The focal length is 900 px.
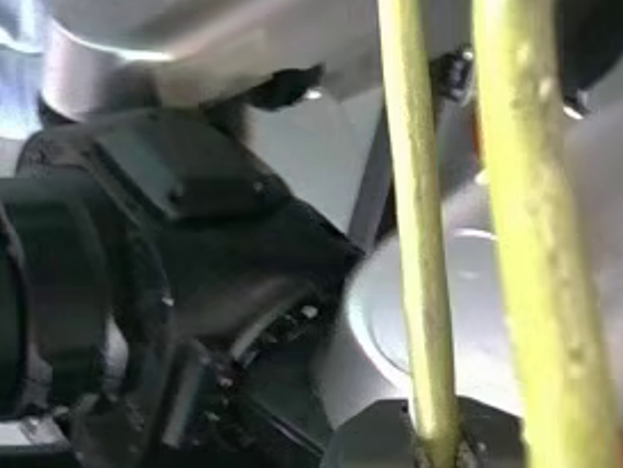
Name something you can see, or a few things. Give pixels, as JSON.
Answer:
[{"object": "wire", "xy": [528, 249]}]

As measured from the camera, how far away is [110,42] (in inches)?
13.28

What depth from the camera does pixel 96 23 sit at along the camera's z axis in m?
0.343

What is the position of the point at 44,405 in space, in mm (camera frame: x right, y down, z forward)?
(-73, 47, 246)

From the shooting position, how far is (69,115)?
35.3 cm

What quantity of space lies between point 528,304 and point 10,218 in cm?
19.6

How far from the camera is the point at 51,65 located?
0.353 metres

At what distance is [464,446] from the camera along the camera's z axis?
83 mm

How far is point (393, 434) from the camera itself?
83 mm

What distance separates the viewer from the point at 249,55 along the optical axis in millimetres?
353

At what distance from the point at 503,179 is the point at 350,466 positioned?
0.032 meters

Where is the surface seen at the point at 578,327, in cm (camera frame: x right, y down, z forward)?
(1.7, 0.6, 5.7)

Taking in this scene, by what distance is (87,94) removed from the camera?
34.4cm
